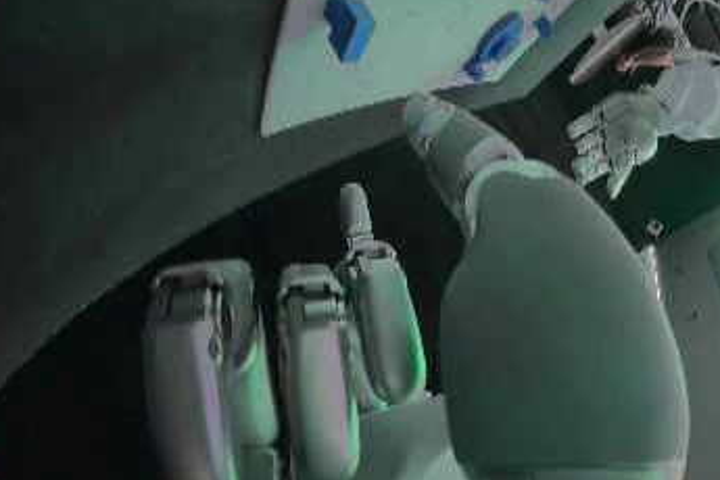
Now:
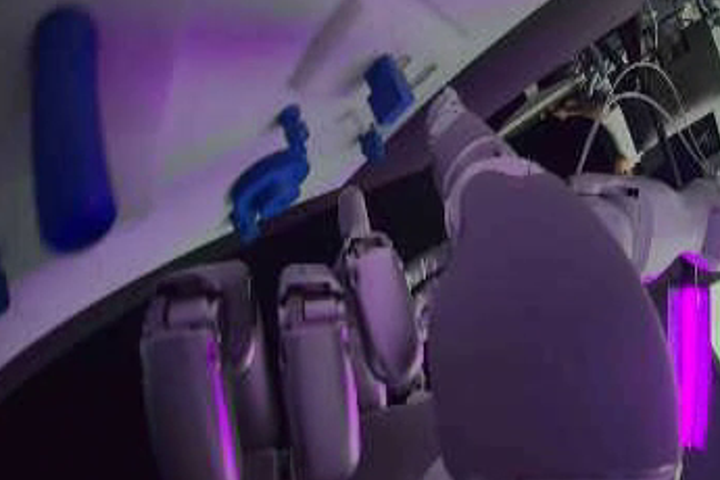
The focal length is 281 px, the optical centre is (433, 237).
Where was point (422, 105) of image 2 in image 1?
[567, 8]
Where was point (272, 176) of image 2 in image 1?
[514, 24]
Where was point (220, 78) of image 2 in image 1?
out of view
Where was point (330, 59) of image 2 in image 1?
out of view
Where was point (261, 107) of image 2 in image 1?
out of view
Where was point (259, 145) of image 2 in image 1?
out of view
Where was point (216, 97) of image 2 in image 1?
out of view
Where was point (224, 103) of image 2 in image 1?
out of view
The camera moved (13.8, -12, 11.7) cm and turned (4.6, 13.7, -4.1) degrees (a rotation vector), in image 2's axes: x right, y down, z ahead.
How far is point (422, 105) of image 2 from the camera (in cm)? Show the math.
In image 1: (567, 8)
Lens distortion: too large to triangulate
Depth by eye ≈ 27.6 cm
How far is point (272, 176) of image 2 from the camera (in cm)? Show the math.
In image 1: (514, 24)
Lens distortion: too large to triangulate
Depth by eye ≈ 16.5 cm
